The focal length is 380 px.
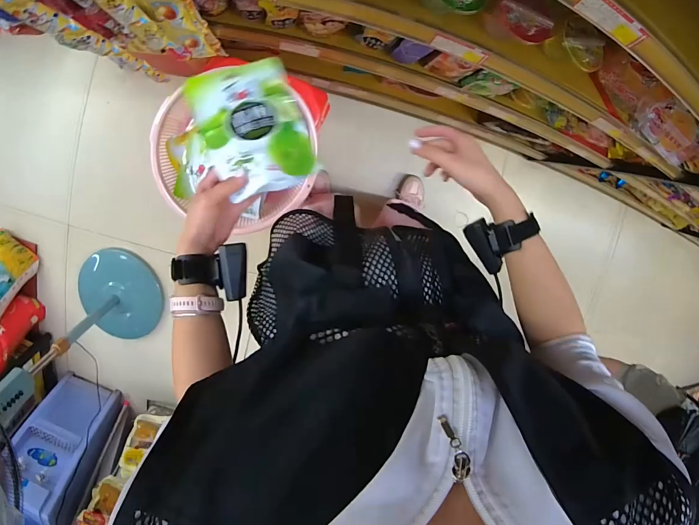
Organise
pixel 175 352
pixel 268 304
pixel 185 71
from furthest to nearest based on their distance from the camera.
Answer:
pixel 185 71 → pixel 268 304 → pixel 175 352

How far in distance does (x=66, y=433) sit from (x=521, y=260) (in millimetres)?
1468

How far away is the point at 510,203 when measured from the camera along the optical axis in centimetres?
40.2

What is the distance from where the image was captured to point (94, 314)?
1032mm

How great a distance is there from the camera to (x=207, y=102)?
0.441 m

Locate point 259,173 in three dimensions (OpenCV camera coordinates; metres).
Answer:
(-0.106, -0.105, 0.428)

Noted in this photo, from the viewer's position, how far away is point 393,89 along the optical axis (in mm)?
1019

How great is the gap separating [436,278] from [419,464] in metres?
0.271

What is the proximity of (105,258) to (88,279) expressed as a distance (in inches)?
4.79

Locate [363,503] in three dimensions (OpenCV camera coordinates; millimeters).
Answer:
(10, 113, 149)

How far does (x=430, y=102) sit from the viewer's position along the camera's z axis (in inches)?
41.33

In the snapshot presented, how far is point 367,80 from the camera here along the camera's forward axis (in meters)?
0.996

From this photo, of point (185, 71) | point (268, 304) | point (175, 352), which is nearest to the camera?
point (175, 352)

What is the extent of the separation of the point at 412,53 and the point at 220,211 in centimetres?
51.0

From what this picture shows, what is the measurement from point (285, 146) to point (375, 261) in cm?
17.7

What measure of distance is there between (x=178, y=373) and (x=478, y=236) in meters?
0.395

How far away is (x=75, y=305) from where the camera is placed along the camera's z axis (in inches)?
48.93

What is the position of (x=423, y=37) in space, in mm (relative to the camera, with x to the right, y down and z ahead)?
(124, -340, 494)

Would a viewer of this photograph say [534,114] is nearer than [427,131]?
No

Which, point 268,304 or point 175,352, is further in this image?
point 268,304

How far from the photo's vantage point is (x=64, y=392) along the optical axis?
1.114 m

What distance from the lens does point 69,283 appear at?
119.6 cm

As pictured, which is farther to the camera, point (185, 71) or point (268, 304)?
point (185, 71)
